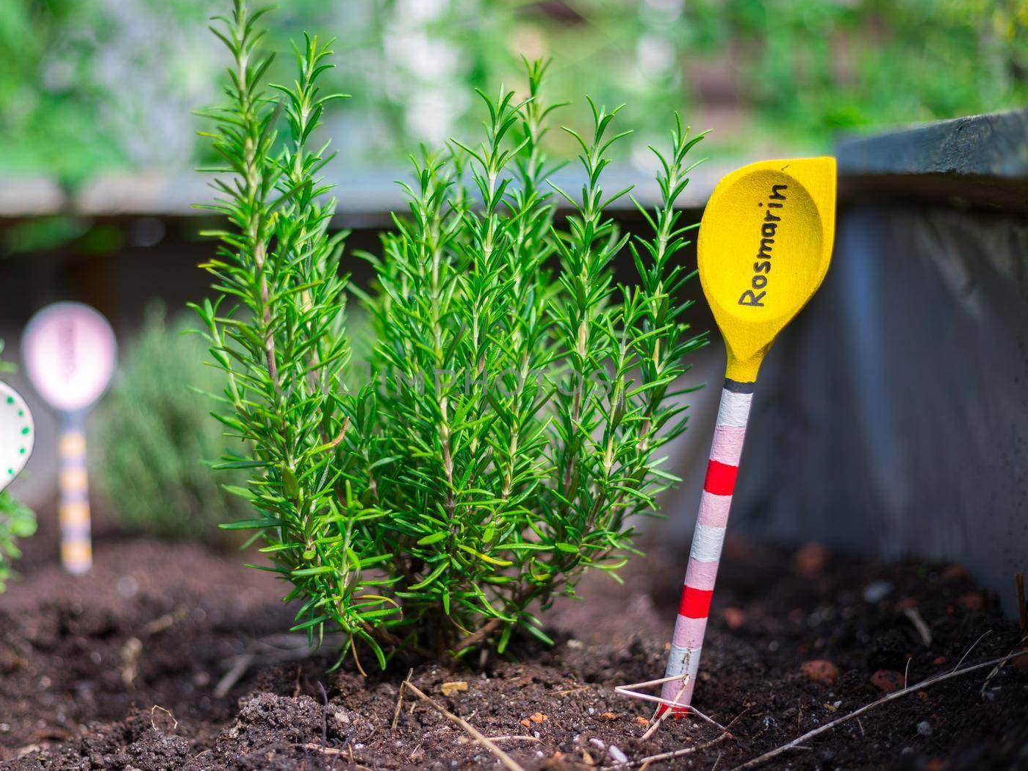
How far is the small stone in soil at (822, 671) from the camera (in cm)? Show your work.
Edge pixels: (800, 668), (839, 673)
Physical span across the line of sight ≈ 2.1 cm
Apparent span = √((839 − 800)² + (673 − 668)²) = 39 px
Focal length ≈ 1640 px
Depth = focal length × physical span / apparent span = 1640 × 2.1 / 39 = 88.3 cm
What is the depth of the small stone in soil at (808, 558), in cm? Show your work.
Edge pixels: (810, 543), (810, 577)
Physical span across the line of sight ≈ 2.5 cm
Apparent span = 577 − 543 = 34 px
Depth = focal length × physical span / apparent span = 1640 × 2.5 / 34 = 120.6 cm
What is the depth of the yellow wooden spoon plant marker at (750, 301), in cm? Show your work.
Edge pixels: (733, 170), (687, 711)
Physical span across the line of sight ≈ 26.8 cm
Apparent span = √((733 − 687)² + (711 − 170)²) = 543 px
Depth = focal length × physical span / apparent span = 1640 × 26.8 / 543 = 80.9 cm
